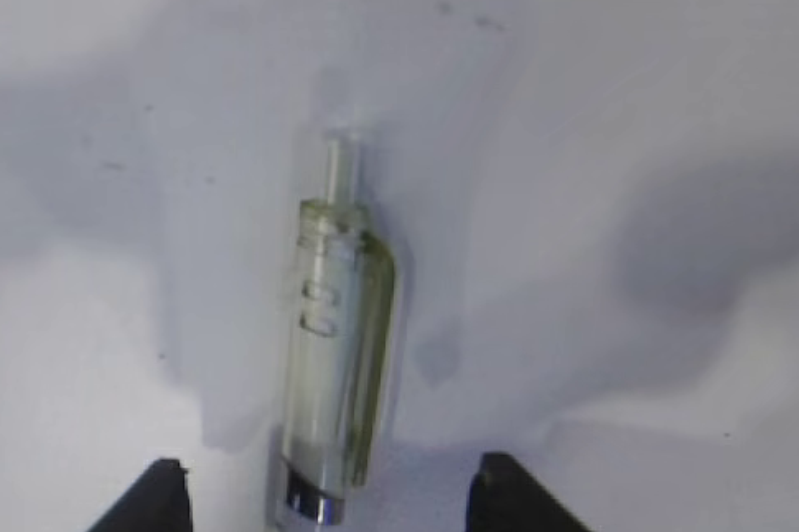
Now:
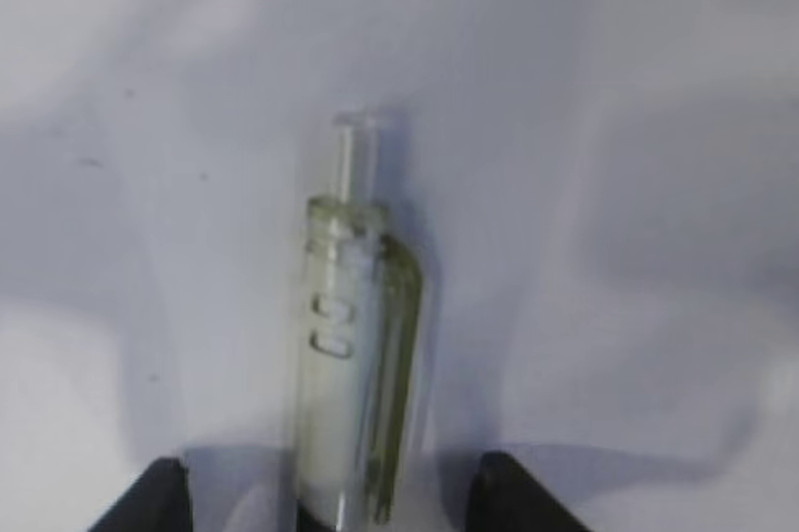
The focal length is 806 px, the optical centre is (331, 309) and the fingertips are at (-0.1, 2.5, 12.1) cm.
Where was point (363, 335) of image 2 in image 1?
[345, 318]
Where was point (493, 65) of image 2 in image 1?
[458, 90]
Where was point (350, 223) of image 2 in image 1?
[335, 221]
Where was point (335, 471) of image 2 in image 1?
[319, 436]
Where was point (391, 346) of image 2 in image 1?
[368, 330]
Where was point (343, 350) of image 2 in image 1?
[328, 329]
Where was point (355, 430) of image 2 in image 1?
[336, 401]
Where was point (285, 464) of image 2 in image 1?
[275, 429]
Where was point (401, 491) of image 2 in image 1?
[375, 458]
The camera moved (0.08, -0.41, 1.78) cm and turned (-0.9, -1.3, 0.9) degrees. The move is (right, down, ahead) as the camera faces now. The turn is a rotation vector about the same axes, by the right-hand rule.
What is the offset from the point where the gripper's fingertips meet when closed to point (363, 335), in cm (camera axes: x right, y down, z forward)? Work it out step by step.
Same point in image 1: (345, 318)
Lens distortion: small
Without the rotation = (345, 318) rotated by (0.9, 1.3, -0.9) degrees = (363, 305)
Shift in y = 305 - 335 = -30 px
Pixels from centre = 305 - 309 = -4 px
Depth = (focal length * move down - pixels from centre * move ahead) / shift = (806 * (-0.41) - (-4) * 1.78) / (-30) = (-330.46 - (-7.12)) / (-30) = -323.34 / (-30) = 10.8 cm
Right of the camera = (x - centre x) * depth / focal length = (363 - 331) * 10.8 / 806 = 0.4 cm
Down from the camera = (y - centre y) * depth / focal length = (335 - 309) * 10.8 / 806 = 0.3 cm
Offset = (right, down, depth) - fingertips = (0.4, 0.3, 10.8) - (-0.1, 2.5, 12.1) = (0.5, -2.2, -1.3) cm
Between the fingers? no
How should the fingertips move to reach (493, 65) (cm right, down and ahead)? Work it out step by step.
Same point in image 1: (458, 90)
Lens distortion: small
Without the rotation = (458, 90) rotated by (0.9, 1.3, -0.9) degrees = (474, 73)
Shift in x = 474 - 493 = -19 px
Pixels from centre = 474 - 331 = 143 px
Depth = (focal length * move right - pixels from centre * move ahead) / shift = (806 * 0.08 - 143 * 1.78) / (-19) = (64.48 - 254.54) / (-19) = -190.06 / (-19) = 10.0 cm
Right of the camera = (x - centre x) * depth / focal length = (493 - 331) * 10.0 / 806 = 2.0 cm
Down from the camera = (y - centre y) * depth / focal length = (65 - 309) * 10.0 / 806 = -3.0 cm
Offset = (right, down, depth) - fingertips = (2.0, -3.0, 10.0) - (-0.1, 2.5, 12.1) = (2.1, -5.5, -2.1) cm
Between the fingers? no
